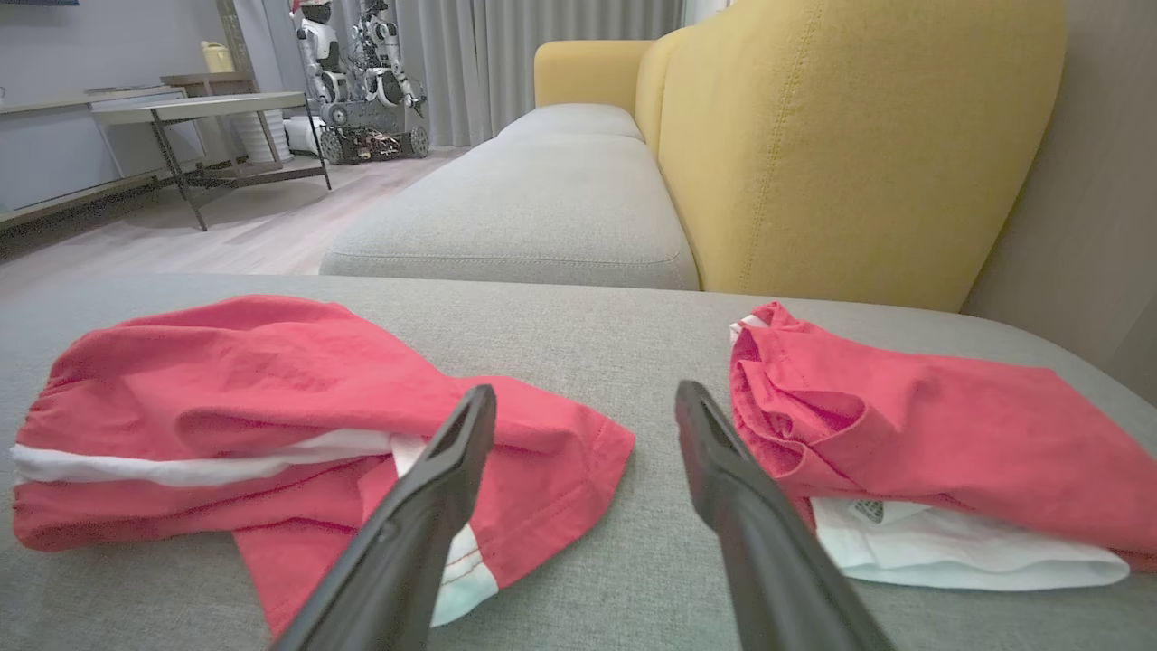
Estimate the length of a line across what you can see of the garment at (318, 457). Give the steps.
Real span ≈ 14.0 cm
Endpoints: (264, 610), (367, 322)
Span in pixels = √((367 − 264)² + (610 − 322)²) = 306 px
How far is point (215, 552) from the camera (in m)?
0.193
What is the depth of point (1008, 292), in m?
0.496
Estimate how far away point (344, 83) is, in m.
3.010
